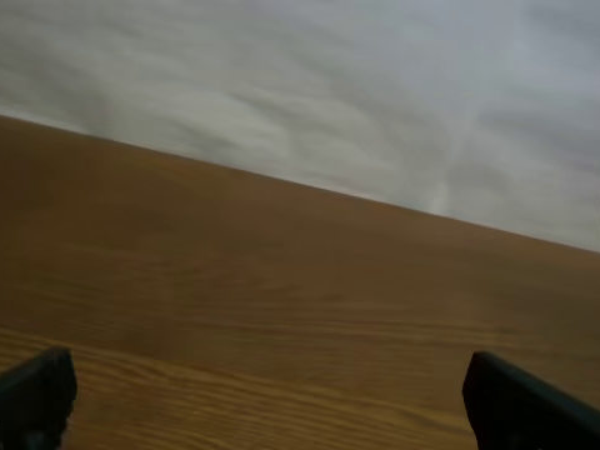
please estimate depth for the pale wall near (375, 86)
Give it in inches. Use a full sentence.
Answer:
The camera is separated from the pale wall near (375, 86) by 23.0 in.
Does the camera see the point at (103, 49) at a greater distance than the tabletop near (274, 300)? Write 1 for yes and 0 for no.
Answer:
1
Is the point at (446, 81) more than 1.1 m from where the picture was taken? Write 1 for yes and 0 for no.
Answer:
0
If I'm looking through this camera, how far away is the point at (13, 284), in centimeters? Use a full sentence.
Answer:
The distance between the lens and the point at (13, 284) is 31.9 cm.
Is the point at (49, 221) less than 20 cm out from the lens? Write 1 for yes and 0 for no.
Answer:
0
